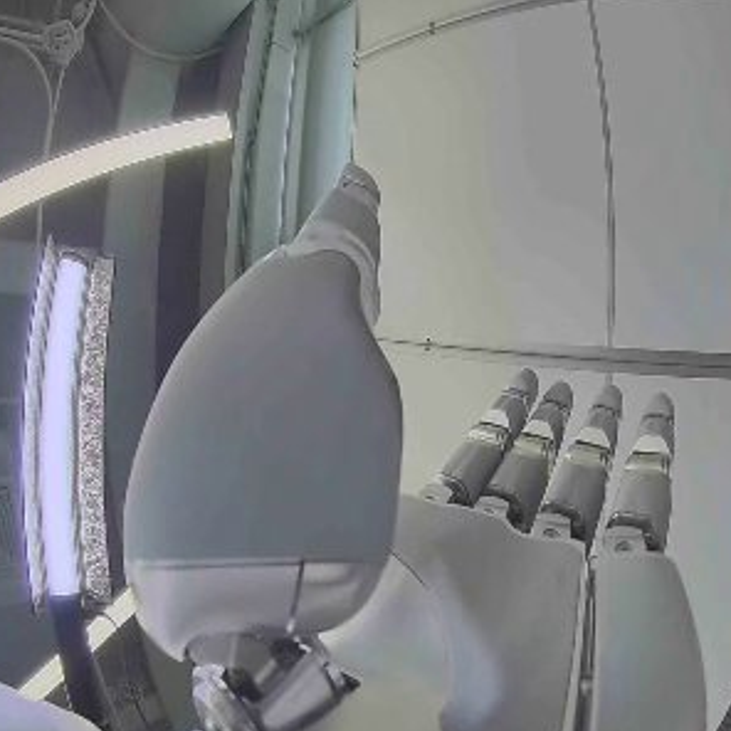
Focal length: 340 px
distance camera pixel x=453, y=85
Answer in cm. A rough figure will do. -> Approximately 85 centimetres
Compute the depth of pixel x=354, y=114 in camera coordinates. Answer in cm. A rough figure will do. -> Approximately 112 centimetres
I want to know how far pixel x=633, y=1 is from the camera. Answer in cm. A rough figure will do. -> Approximately 47 centimetres
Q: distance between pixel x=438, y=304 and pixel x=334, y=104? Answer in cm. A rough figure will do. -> Approximately 83 centimetres
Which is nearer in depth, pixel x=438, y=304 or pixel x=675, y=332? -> Pixel x=675, y=332
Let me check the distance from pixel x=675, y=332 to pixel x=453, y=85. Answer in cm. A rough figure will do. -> Approximately 84 centimetres
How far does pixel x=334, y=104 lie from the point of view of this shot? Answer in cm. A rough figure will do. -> Approximately 122 centimetres
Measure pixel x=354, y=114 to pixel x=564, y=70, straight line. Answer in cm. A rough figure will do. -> Approximately 75 centimetres
